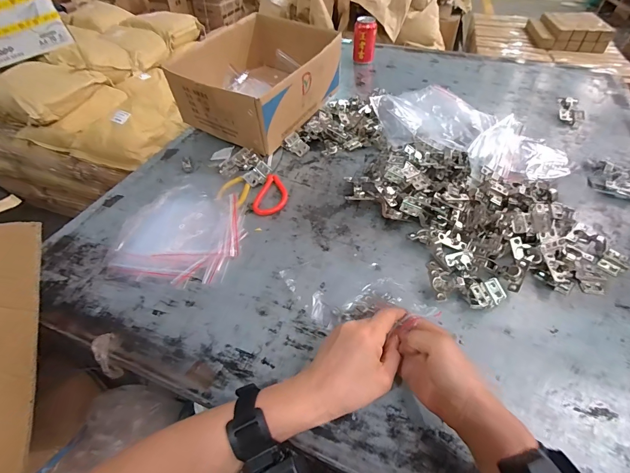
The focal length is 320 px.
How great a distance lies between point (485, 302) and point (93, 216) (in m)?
0.660

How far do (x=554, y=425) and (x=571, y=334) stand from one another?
0.125m

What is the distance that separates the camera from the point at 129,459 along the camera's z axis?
28.9cm

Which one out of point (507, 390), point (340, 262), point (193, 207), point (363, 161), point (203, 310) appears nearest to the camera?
point (507, 390)

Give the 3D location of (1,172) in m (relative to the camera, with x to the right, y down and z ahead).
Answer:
(-1.408, -0.286, 1.453)

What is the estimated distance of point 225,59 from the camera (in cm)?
80.2

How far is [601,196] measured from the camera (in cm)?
57.8

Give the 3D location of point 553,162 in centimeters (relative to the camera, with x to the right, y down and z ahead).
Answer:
(44.4, -13.9, 60.4)

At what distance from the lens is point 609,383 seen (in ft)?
1.223

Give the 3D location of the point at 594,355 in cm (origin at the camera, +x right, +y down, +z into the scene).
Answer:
(34.0, 14.5, 39.4)

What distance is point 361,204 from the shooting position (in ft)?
1.962

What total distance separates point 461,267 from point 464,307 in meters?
0.056

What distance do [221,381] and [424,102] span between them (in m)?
0.685

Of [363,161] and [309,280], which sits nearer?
[309,280]

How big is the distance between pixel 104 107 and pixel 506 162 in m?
1.459

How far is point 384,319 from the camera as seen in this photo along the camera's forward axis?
0.340 metres

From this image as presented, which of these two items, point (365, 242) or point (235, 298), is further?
point (365, 242)

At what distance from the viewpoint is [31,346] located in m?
0.409

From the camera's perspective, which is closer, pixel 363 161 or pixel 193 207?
pixel 193 207

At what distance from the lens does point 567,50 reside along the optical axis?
2.052m

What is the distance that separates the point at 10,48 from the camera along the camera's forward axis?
1.203 meters

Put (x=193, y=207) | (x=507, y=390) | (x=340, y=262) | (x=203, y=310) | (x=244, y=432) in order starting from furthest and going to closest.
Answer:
1. (x=193, y=207)
2. (x=340, y=262)
3. (x=203, y=310)
4. (x=507, y=390)
5. (x=244, y=432)

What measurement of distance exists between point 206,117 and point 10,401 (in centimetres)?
58.5
